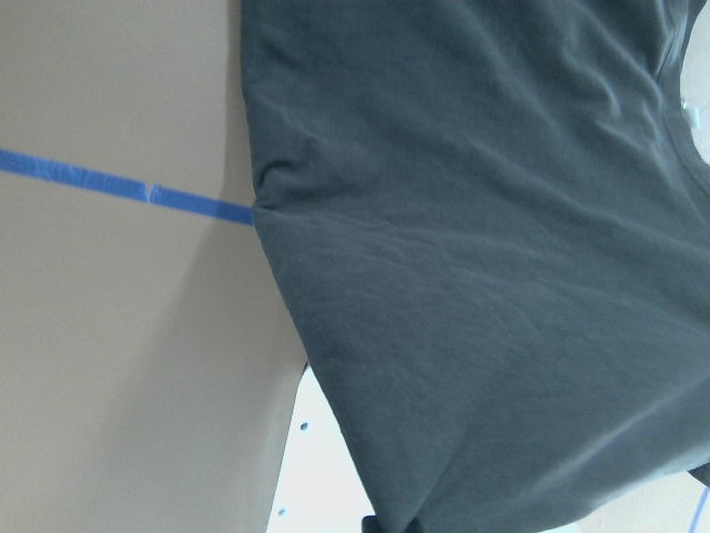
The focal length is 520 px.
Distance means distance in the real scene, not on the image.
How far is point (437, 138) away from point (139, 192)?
0.167 meters

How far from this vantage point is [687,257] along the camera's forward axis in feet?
1.251

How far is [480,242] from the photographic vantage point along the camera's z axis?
30.7 centimetres

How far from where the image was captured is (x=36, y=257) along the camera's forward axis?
0.822 ft

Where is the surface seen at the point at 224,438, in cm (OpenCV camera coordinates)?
(-7.9, 10.2, 31.2)

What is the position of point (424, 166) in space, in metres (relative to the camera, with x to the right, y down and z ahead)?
(0.040, -0.060, 0.300)

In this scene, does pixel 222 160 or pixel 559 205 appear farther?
pixel 559 205

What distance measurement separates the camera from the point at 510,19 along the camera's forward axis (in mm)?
314

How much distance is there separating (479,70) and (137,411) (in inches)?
10.95

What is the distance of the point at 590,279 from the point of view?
0.348 meters

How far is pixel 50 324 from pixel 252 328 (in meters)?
0.103

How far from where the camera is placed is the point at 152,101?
0.259 metres

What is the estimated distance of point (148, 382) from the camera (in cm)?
28.5

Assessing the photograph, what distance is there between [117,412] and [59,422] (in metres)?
0.028

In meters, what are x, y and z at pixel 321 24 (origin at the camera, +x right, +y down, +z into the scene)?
(-0.019, -0.133, 0.281)

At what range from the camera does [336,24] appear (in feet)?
0.926

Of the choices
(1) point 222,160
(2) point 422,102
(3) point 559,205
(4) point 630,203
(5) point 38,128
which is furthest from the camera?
(4) point 630,203

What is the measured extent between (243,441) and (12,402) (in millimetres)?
125

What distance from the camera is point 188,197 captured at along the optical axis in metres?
0.273

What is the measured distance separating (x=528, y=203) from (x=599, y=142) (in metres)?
0.084

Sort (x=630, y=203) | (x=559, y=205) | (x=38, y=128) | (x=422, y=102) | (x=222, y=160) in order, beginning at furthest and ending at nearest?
(x=630, y=203)
(x=559, y=205)
(x=422, y=102)
(x=222, y=160)
(x=38, y=128)

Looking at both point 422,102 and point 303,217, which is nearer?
point 303,217
